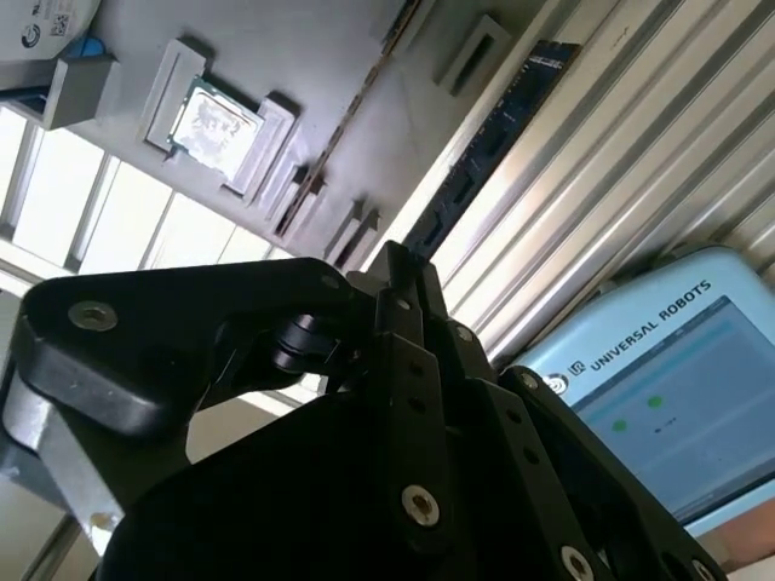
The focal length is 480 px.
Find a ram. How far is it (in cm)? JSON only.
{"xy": [489, 151], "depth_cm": 14.2}
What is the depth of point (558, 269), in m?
0.294
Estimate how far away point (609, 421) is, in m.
0.319
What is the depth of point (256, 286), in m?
0.096
